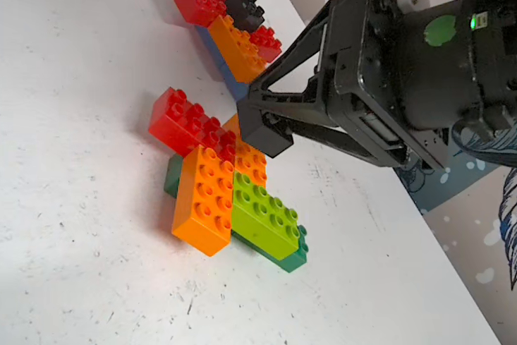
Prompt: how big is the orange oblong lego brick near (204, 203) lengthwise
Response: Probably 2.6 inches.

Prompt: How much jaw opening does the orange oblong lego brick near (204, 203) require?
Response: About 1.4 inches across.

